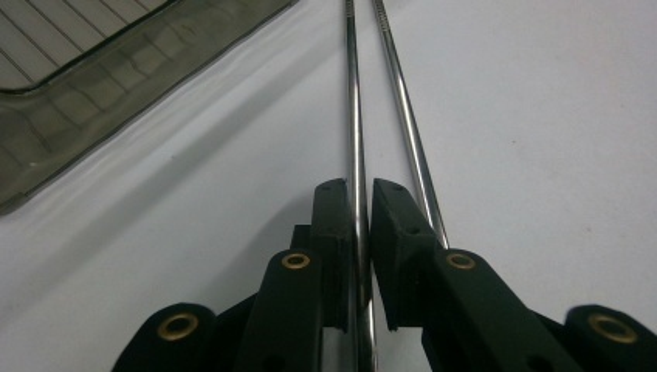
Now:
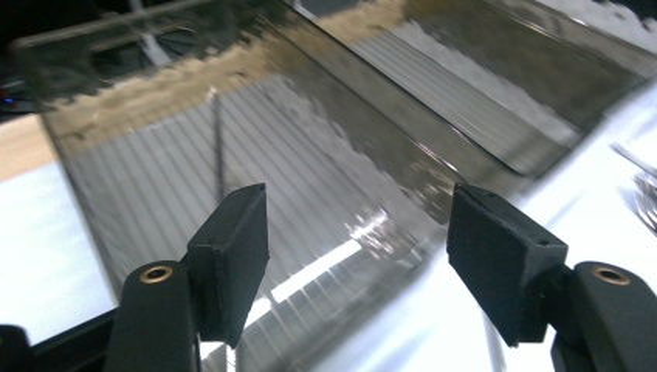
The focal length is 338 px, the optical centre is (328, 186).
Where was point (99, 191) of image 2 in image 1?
out of view
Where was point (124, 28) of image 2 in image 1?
out of view
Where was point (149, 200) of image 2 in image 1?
out of view
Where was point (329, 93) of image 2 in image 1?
out of view
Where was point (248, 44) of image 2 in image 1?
out of view
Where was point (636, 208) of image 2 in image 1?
out of view
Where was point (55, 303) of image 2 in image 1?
out of view
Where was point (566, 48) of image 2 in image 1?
out of view
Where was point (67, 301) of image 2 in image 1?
out of view
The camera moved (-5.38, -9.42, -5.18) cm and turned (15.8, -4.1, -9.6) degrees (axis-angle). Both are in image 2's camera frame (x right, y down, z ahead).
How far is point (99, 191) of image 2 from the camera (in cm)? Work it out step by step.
In image 1: out of view, so can't triangulate
Depth ≈ 24.1 cm
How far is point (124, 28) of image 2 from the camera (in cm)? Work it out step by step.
In image 1: out of view, so can't triangulate
Depth ≈ 24.6 cm
